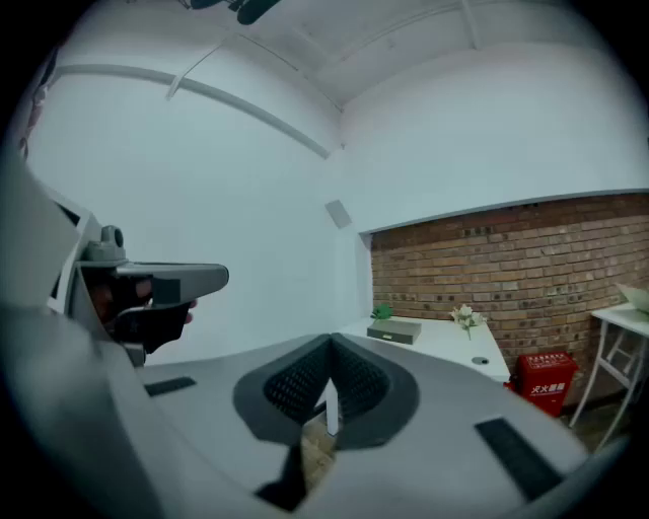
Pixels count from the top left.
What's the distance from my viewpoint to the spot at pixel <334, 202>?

1116 mm

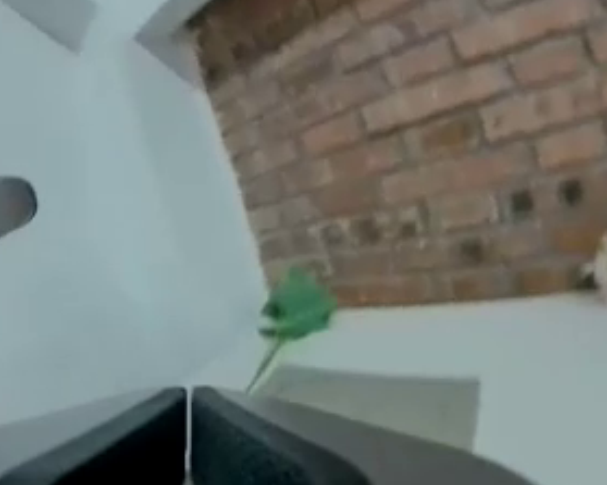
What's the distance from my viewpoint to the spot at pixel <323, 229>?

662 mm

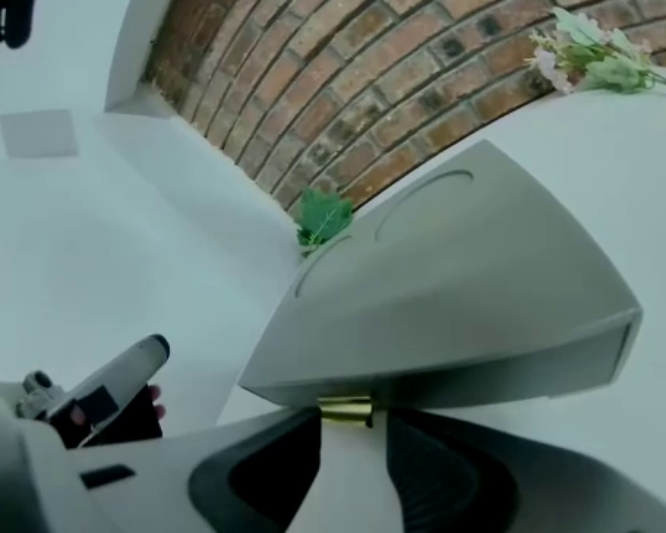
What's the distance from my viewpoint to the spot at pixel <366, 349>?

95 mm

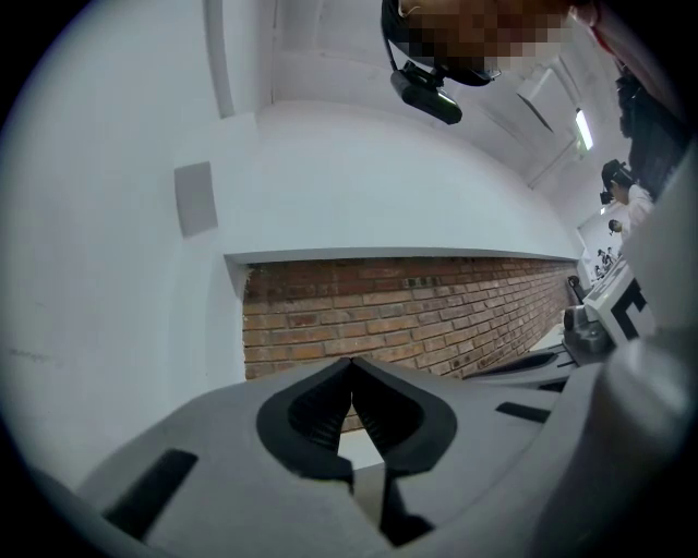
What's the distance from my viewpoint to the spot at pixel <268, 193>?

579 mm

